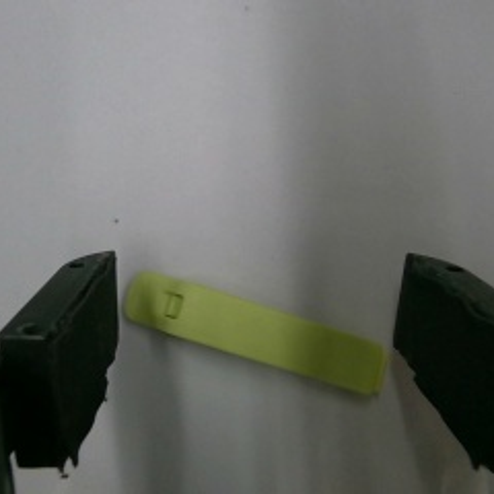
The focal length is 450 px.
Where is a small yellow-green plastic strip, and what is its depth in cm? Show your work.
Pixel: (190, 311)
Opposite edges: (128, 292), (383, 371)
Span in the image = sqrt((383 - 128)**2 + (371 - 292)**2) = 267 px
Real span ~ 6.7 cm
Depth = focal length * real span / span in the image = 450 * 6.7 / 267 = 11.3 cm
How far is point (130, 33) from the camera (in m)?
0.125
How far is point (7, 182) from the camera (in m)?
0.115
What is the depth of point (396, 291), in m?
0.123
